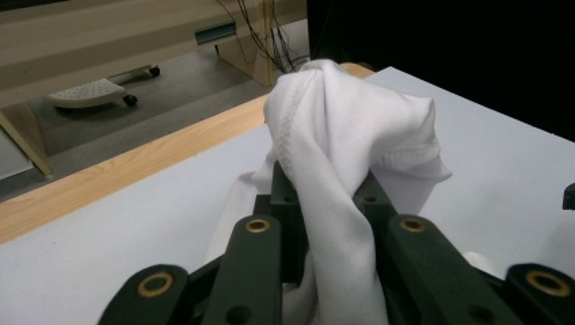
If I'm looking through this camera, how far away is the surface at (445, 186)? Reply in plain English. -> In this image, the depth of the surface at (445, 186) is roughly 33.5 cm.
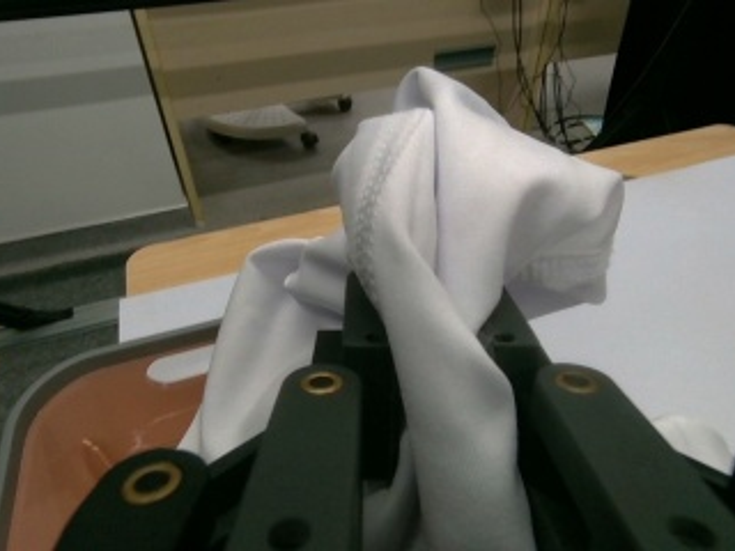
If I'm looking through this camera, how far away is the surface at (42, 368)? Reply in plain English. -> In this image, the depth of the surface at (42, 368) is roughly 116.3 cm.
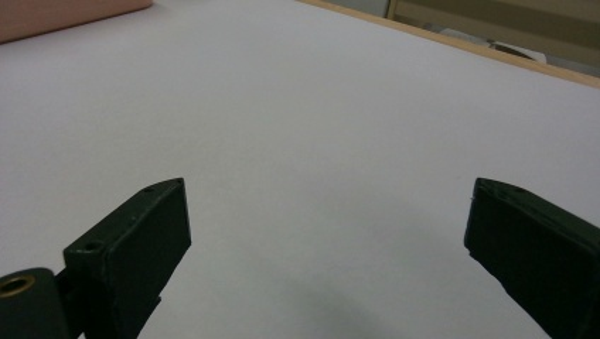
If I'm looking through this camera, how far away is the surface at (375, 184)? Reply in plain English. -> In this image, the depth of the surface at (375, 184) is roughly 19.4 cm.
